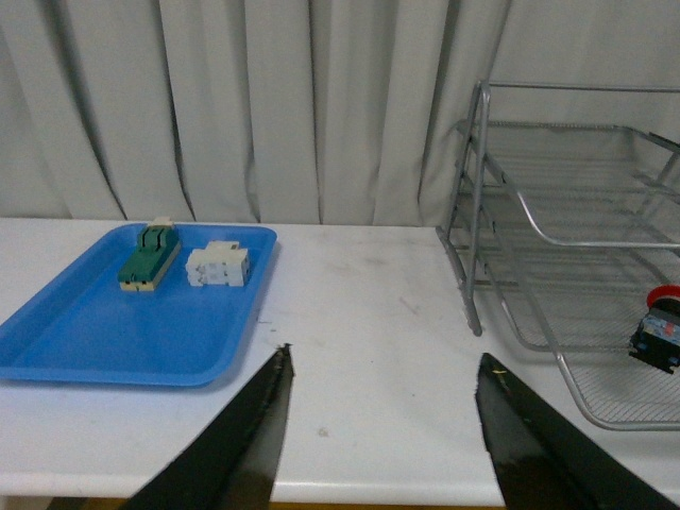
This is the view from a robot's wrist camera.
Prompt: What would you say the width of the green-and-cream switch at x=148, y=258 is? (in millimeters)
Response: ~53 mm

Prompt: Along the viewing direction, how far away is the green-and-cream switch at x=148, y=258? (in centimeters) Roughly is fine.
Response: ~58 cm

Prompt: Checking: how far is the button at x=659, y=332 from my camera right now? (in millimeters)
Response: ~332 mm

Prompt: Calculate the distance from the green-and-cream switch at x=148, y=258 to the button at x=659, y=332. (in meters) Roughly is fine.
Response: ~0.58 m

